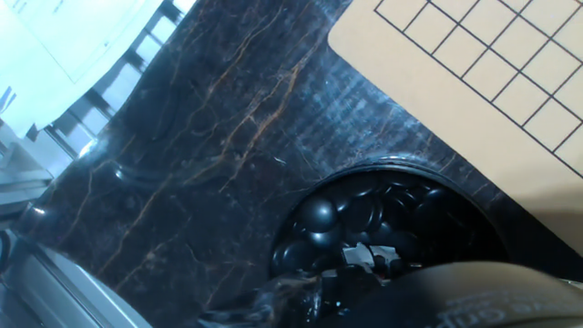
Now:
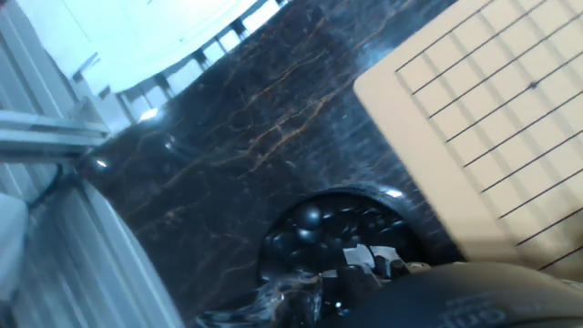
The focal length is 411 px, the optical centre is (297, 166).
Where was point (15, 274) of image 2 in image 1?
out of view
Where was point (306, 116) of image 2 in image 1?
[280, 94]
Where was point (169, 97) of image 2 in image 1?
[110, 117]
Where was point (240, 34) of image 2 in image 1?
[174, 18]
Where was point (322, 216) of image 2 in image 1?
[336, 209]
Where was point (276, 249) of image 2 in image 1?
[289, 264]
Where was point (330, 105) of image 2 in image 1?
[305, 73]
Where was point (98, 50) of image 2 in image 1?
[11, 84]
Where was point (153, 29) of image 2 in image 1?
[68, 41]
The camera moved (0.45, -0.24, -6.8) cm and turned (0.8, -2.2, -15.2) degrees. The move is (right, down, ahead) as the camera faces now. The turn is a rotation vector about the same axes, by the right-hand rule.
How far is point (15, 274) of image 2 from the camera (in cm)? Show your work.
Match in image 1: out of view, so can't triangulate
Depth ≈ 43.4 cm
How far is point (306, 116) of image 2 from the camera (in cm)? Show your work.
Match in image 1: (280, 94)
Lens distortion: small
With the camera's turn undone = (280, 94) rotated by (-0.8, 2.2, 15.2) degrees = (314, 100)
Disparity in y = 100 − 116 = -16 px
Pixels from centre = 100 − 166 = -66 px
Depth = (focal length × move down − pixels from centre × move ahead) ÷ disparity = (411 × (-0.24) − (-66) × (-6.8)) ÷ (-16) = (-98.64 − 448.8) ÷ (-16) = -547.44 ÷ (-16) = 34.2 cm
